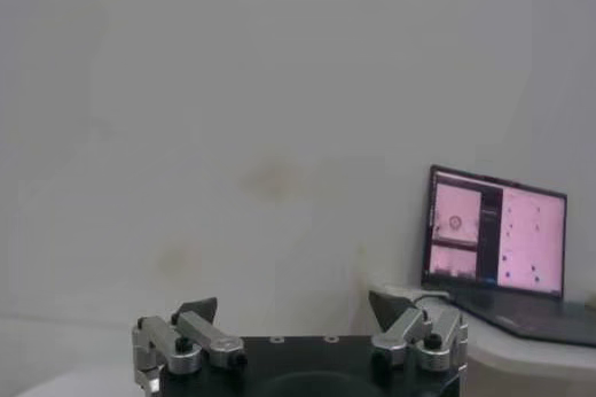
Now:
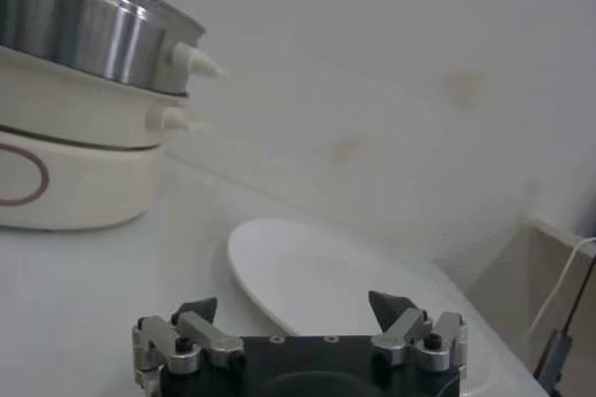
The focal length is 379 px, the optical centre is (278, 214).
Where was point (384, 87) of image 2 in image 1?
[193, 192]
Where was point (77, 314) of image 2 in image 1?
out of view
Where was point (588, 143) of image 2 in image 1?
[390, 204]
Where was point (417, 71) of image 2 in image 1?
[221, 172]
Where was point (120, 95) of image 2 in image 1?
out of view
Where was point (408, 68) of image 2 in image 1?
[211, 170]
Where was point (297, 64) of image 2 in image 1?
[99, 187]
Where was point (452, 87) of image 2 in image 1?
[257, 180]
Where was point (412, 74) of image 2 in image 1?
[216, 175]
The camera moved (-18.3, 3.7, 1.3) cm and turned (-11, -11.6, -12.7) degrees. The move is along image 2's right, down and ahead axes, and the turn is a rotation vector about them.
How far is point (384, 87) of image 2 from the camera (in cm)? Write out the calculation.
Same point in image 1: (193, 192)
Lens distortion: small
Corrected for the turn = (193, 192) rotated by (11, 11.6, 12.7) degrees = (284, 109)
Parallax in x = 284 − 384 = -100 px
Pixels from centre = 284 − 278 = 6 px
Depth = (focal length × move right − pixels from centre × move ahead) / parallax = (379 × (-18.3) − 6 × 1.3) / (-100) = (-6935.7 − 7.8) / (-100) = -6943.5 / (-100) = 69.4 cm
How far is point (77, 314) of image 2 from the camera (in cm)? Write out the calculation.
Same point in image 1: out of view, so can't triangulate
Depth ≈ 27.2 cm
